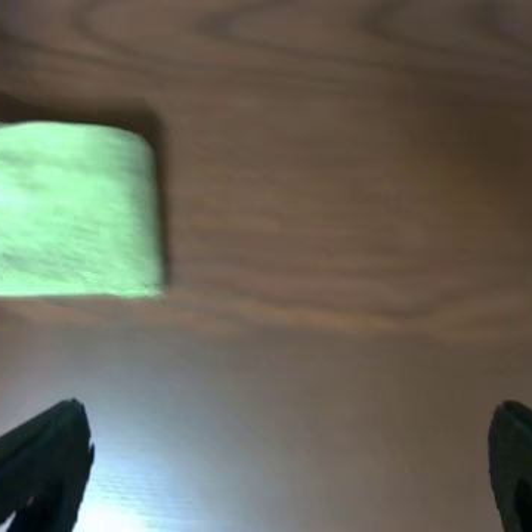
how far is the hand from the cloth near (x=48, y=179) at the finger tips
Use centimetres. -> 30.0 cm
